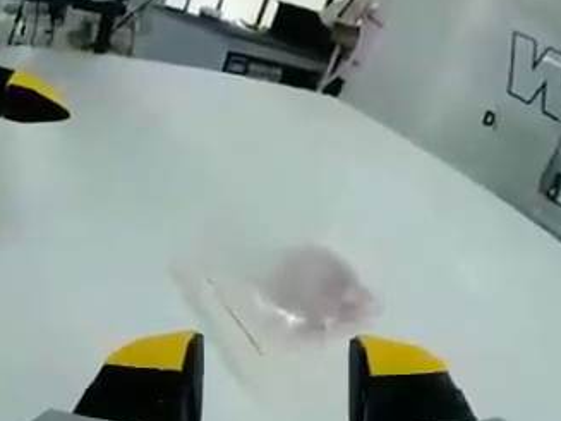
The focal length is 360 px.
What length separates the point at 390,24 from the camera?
8.715 feet

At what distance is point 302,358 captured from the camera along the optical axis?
0.695ft

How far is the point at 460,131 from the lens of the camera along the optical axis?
2611mm

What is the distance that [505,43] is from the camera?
2.232m

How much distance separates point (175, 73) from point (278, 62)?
2.163 meters

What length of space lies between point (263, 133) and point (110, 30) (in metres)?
0.489

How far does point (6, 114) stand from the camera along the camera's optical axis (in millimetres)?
158

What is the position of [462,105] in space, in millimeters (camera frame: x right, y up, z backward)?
(1470, 803, -2570)

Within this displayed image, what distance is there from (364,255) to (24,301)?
29.2cm

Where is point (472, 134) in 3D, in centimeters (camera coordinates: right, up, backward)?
(153.3, 56.2, -255.7)

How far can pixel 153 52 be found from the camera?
2784 millimetres

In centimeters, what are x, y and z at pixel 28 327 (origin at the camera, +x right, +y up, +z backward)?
(-12.9, -6.5, -14.9)

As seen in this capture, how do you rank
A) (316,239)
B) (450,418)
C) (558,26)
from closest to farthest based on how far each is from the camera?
(450,418)
(316,239)
(558,26)

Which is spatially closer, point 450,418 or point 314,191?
point 450,418

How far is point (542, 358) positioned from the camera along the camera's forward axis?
286 mm

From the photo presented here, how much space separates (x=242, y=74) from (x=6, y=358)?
8.496 feet

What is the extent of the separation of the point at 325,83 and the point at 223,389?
3.116m

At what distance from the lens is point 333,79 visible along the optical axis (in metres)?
3.019

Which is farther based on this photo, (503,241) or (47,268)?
(503,241)

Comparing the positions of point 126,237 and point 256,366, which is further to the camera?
point 126,237

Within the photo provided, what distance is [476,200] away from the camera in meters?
0.740

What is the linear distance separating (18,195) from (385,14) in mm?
3136

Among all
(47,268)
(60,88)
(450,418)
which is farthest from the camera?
(60,88)
